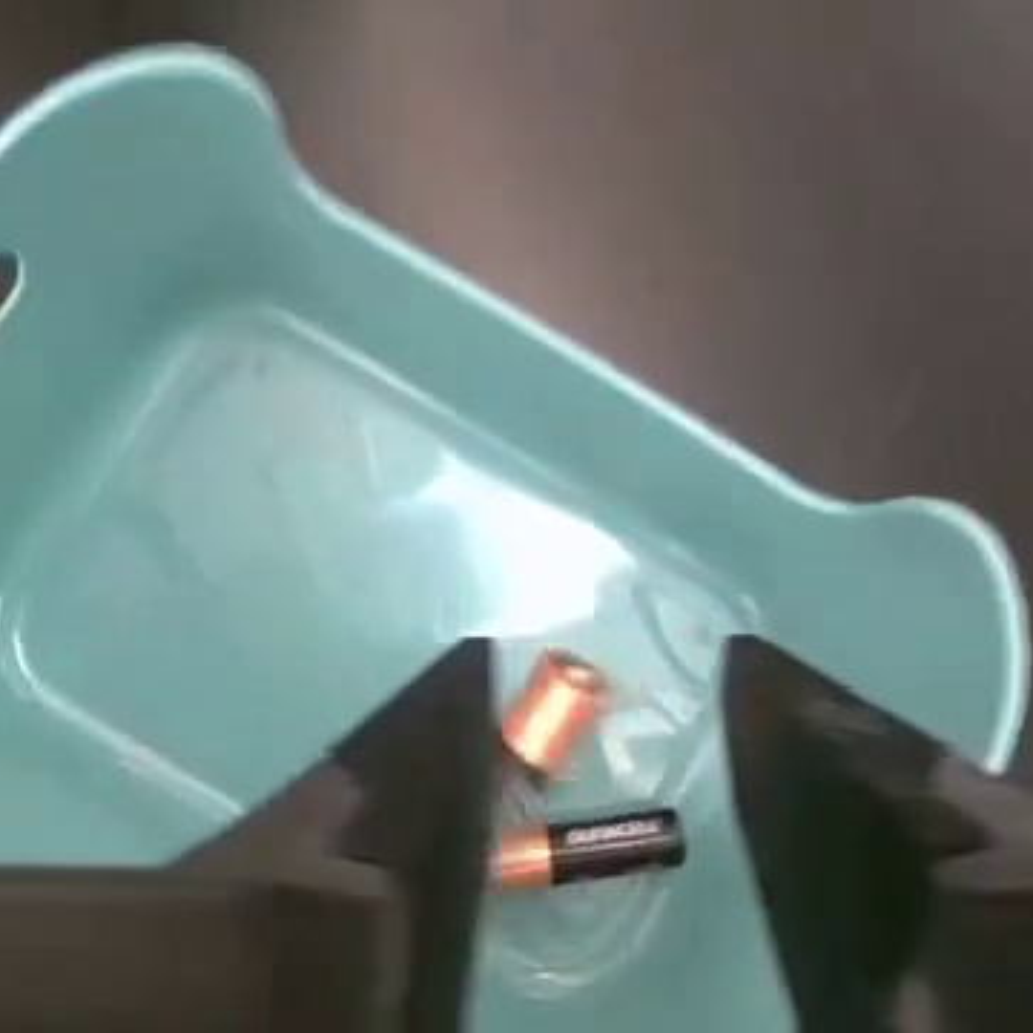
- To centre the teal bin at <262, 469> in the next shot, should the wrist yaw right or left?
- left
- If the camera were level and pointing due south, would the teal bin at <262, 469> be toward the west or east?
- east
